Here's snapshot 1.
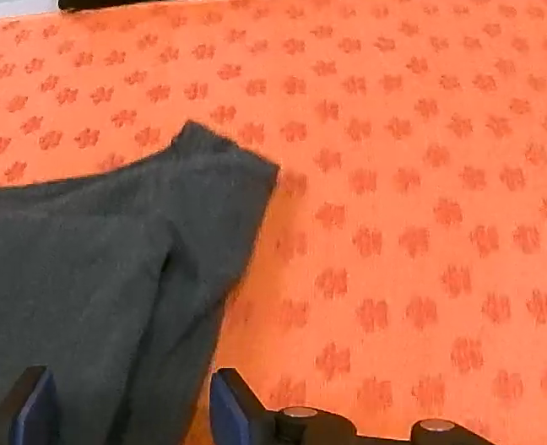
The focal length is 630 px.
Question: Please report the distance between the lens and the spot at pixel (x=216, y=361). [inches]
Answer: 8.1

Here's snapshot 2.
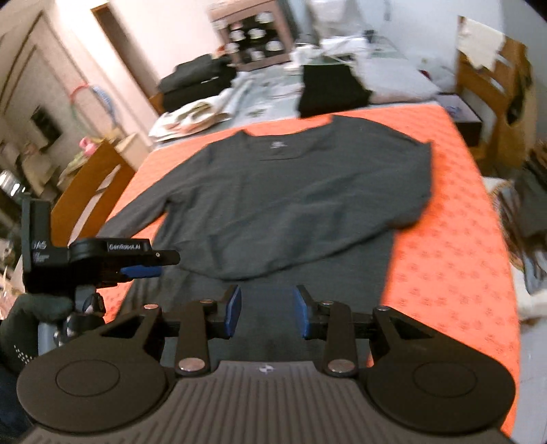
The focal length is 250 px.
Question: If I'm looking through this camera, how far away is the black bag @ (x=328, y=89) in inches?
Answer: 20.0

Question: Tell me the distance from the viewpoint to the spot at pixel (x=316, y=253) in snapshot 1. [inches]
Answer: 9.0

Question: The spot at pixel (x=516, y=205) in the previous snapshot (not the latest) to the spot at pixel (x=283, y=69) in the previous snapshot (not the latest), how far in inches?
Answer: 4.9

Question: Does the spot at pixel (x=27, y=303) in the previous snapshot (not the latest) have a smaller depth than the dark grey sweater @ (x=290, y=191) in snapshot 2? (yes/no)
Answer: Yes.

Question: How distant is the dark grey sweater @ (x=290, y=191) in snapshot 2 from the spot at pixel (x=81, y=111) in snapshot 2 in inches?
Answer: 142.0

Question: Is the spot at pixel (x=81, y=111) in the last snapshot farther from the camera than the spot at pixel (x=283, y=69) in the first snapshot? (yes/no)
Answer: Yes.

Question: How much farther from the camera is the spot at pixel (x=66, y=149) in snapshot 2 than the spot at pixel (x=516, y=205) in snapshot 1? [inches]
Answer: 110.6

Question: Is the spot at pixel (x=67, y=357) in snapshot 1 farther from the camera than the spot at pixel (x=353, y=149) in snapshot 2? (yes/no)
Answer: No.

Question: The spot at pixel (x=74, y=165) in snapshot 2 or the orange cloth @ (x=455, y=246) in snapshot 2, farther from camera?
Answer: spot at pixel (x=74, y=165) in snapshot 2

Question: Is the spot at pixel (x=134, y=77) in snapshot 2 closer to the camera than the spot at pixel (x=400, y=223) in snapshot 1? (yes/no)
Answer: No.

